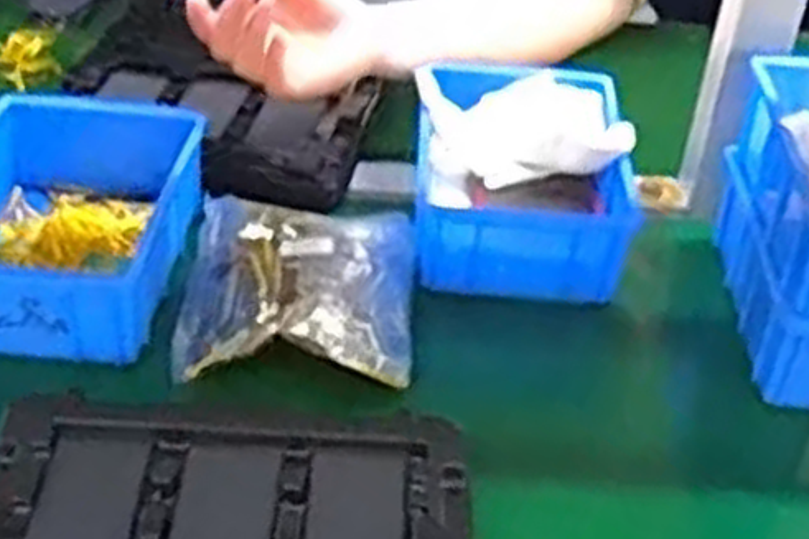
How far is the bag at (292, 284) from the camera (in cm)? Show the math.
Opposite edges: (180, 294), (412, 294)
Real size ≈ 13.6 cm
Size in pixels = 412 − 180 = 232 px
Focal length ≈ 1210 px
Distance from the camera = focal length × real size ÷ size in pixels = 1210 × 13.6 ÷ 232 = 70.9 cm
